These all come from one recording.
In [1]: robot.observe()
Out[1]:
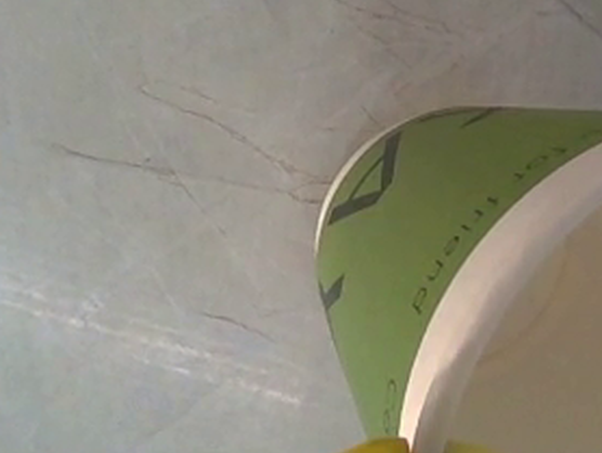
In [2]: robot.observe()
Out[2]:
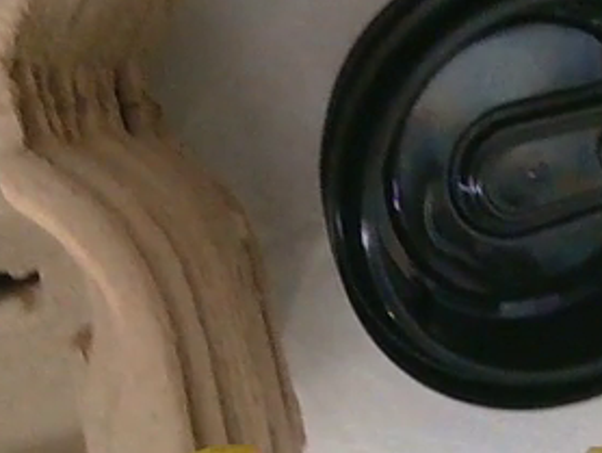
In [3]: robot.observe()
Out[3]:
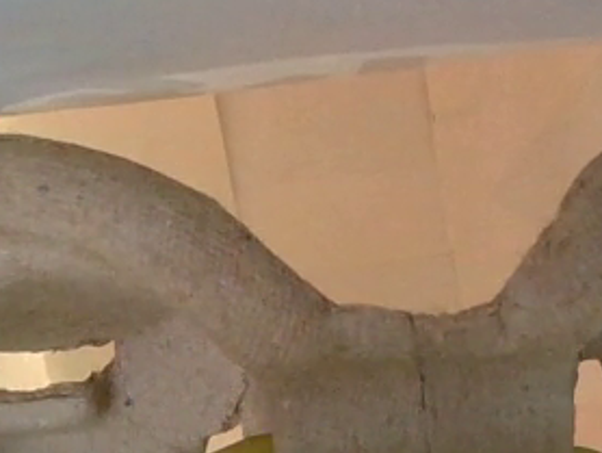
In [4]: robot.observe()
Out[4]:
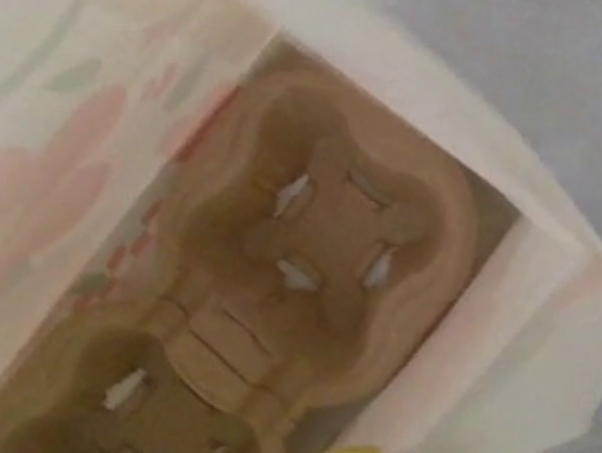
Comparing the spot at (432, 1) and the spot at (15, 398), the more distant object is the spot at (432, 1).
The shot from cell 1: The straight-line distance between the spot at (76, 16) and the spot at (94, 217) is 1.8 inches.
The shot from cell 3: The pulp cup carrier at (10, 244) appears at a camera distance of 2.9 inches.
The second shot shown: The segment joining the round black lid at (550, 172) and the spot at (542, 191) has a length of 0.2 inches.
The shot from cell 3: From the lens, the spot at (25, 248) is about 2.9 inches away.
